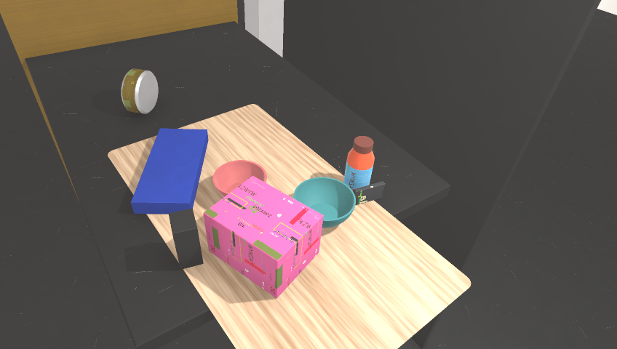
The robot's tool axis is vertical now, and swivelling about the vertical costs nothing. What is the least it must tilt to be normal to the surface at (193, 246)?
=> about 90°
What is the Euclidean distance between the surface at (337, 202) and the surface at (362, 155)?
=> about 0.09 m
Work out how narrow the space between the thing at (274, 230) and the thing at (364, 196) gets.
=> about 0.11 m
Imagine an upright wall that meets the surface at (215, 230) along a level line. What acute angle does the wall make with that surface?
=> about 0°
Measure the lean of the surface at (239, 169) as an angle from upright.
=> about 23°
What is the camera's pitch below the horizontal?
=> about 41°
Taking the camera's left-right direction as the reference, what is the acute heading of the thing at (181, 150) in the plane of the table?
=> about 87°
